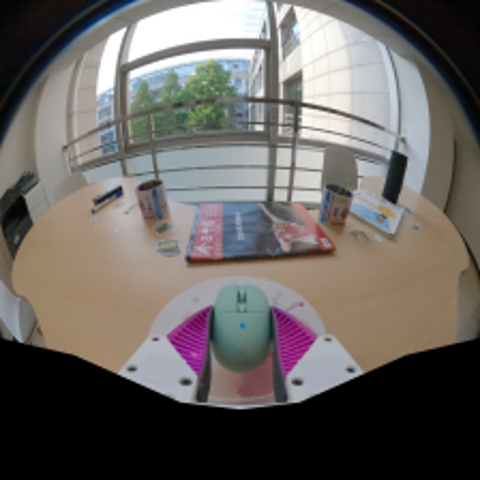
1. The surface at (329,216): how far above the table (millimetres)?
28 mm
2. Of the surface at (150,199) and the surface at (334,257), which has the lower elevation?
the surface at (334,257)
